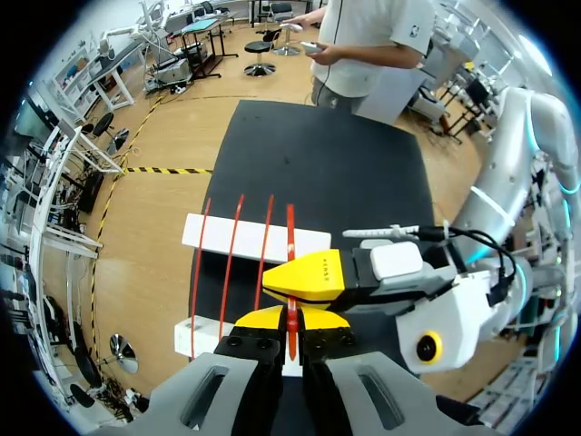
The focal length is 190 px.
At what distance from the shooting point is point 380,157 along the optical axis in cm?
54.5

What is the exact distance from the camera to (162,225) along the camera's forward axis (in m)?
1.177

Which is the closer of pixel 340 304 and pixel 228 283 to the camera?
pixel 340 304

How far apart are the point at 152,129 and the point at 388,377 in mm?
2248

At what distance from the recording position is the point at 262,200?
470mm

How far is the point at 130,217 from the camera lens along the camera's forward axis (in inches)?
45.54

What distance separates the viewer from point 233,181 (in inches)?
18.76

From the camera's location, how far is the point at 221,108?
1497 millimetres

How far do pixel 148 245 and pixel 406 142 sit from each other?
166.9 centimetres

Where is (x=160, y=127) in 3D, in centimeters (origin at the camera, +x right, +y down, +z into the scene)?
(-135.1, -97.3, 139.7)

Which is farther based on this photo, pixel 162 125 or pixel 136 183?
pixel 162 125

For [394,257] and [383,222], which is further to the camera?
[383,222]

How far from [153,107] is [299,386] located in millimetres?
2663

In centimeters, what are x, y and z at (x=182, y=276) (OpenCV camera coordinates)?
(-76.2, 35.2, 110.7)

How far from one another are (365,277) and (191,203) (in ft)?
4.585

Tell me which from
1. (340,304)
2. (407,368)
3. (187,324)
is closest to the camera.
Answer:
(340,304)

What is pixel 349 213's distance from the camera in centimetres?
48.5

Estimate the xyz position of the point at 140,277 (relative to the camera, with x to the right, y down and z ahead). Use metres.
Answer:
(-1.162, 0.398, 1.060)

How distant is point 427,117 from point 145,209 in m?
3.271

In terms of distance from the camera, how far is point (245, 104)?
0.555 meters

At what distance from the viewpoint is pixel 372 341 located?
0.404m

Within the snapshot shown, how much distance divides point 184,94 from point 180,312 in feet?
7.098

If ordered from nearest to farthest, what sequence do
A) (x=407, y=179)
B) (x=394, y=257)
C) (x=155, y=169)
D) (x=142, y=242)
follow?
(x=394, y=257), (x=407, y=179), (x=142, y=242), (x=155, y=169)
